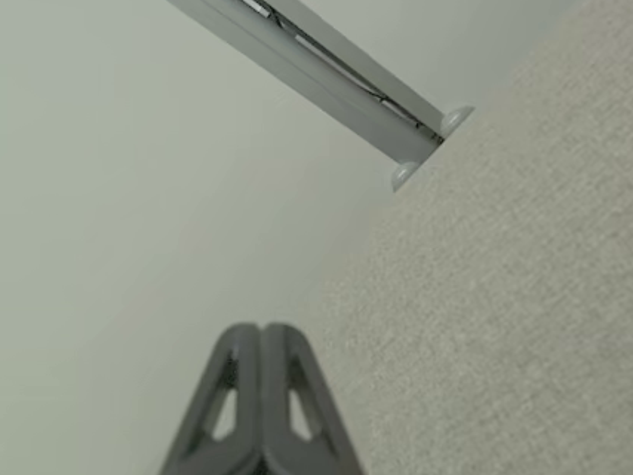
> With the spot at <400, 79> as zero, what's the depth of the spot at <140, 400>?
19.3 cm
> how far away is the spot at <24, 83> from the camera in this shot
64.3 cm
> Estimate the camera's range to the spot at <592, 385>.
20.7 cm
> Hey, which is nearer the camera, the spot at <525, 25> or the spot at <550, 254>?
the spot at <550, 254>
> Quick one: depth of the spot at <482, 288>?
27.5 cm
